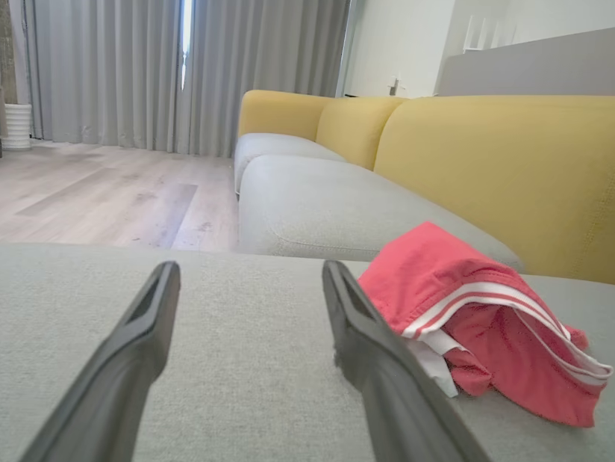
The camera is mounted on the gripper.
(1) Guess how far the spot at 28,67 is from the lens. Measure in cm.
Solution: 304.3 cm
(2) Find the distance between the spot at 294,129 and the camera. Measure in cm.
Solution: 290.1 cm
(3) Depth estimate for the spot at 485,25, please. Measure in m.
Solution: 1.870 m
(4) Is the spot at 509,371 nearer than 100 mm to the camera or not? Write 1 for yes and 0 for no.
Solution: 0
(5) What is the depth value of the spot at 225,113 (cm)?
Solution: 358.5 cm
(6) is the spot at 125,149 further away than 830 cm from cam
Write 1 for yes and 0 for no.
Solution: 0
